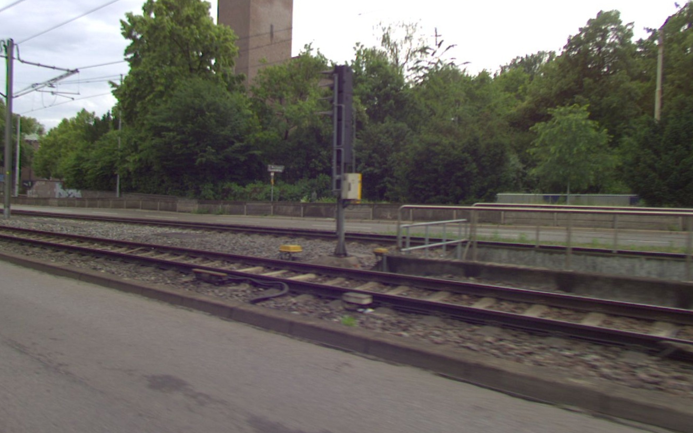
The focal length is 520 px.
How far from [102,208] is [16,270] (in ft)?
106

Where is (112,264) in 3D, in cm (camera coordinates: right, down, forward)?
(-466, 92, 1029)

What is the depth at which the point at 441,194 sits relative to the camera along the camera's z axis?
2687 cm

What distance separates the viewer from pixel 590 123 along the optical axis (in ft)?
84.3

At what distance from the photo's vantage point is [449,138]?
89.8 feet

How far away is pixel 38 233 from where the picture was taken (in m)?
17.8

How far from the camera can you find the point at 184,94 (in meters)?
37.1

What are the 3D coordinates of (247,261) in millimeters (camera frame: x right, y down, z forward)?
(-1931, 842, 10161)

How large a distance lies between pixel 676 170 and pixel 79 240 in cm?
2316

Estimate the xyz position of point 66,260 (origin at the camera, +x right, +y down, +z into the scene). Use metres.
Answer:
(-5.92, 0.90, 10.86)

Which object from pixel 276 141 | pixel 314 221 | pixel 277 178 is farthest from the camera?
pixel 277 178

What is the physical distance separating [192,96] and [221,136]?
11.2ft

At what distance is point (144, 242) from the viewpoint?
14.3 m

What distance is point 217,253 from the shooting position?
1215 cm

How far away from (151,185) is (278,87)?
12851 mm

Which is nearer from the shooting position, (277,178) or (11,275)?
(11,275)

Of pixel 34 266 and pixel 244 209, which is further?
pixel 244 209

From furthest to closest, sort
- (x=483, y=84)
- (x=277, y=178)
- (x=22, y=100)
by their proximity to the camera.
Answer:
(x=483, y=84)
(x=277, y=178)
(x=22, y=100)

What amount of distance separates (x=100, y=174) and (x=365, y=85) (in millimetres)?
23924

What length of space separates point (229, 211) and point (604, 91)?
30200 millimetres

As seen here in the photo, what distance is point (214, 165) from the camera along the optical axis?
3405 centimetres

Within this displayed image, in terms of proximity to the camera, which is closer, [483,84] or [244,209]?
[244,209]

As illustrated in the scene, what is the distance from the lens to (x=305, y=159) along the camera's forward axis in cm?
3877
